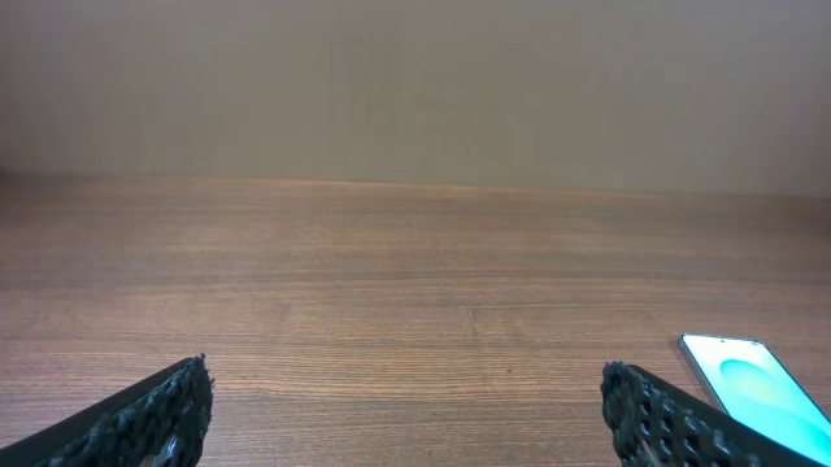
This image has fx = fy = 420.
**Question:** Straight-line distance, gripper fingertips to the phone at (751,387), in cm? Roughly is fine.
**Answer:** I'd put it at 35 cm.

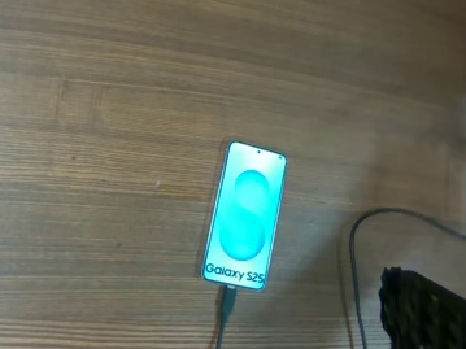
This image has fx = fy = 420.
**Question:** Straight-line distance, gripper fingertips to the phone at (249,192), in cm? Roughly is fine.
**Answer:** I'd put it at 36 cm.

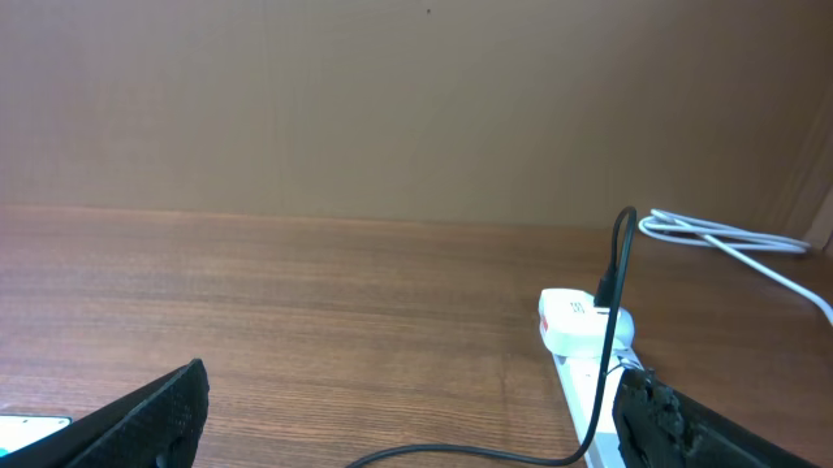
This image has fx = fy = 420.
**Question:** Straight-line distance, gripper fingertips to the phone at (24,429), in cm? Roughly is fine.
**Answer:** I'd put it at 35 cm.

